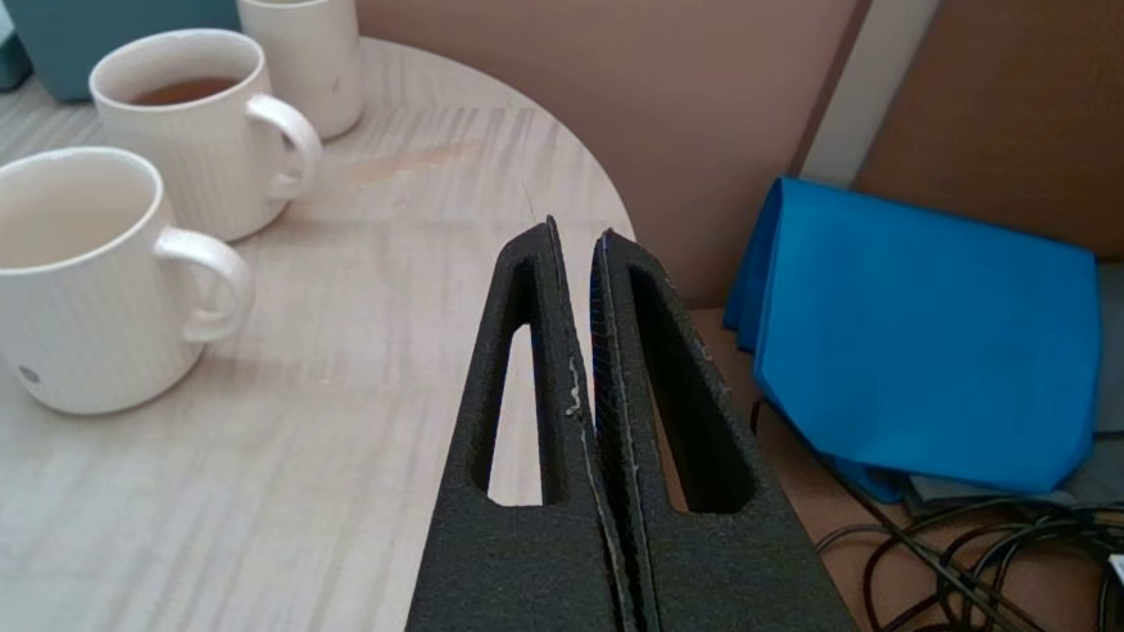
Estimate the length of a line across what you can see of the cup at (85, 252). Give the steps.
Real span: about 13.1 cm
Edge pixels: (21, 158), (175, 385)
Apparent span = sqrt((175 - 21)^2 + (385 - 158)^2) = 274 px
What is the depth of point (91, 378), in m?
0.377
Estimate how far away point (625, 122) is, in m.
0.821
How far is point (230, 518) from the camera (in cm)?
35.7
